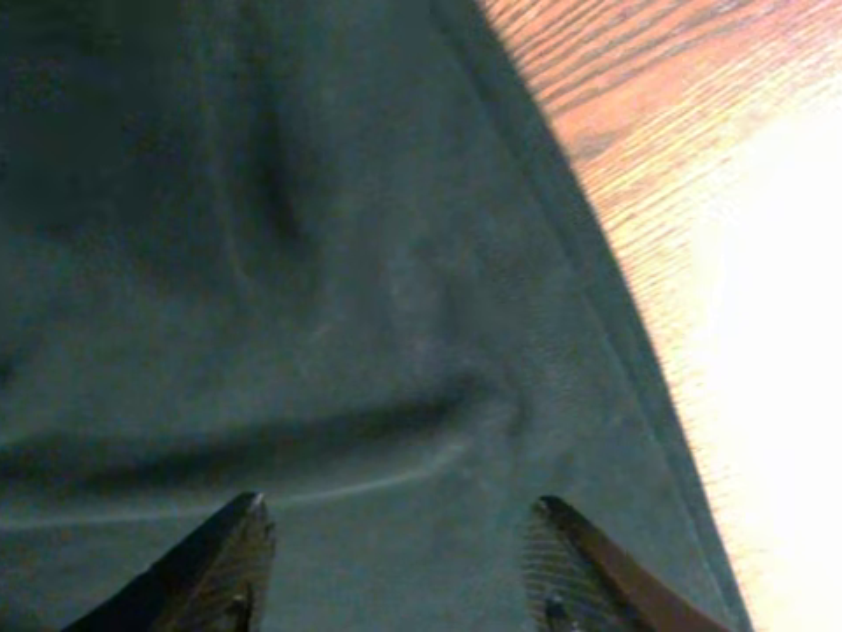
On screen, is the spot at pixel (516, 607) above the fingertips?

no

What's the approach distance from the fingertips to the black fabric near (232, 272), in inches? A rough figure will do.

5 inches

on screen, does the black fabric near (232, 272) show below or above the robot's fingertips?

above

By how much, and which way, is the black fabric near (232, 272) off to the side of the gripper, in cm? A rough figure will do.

left: 6 centimeters

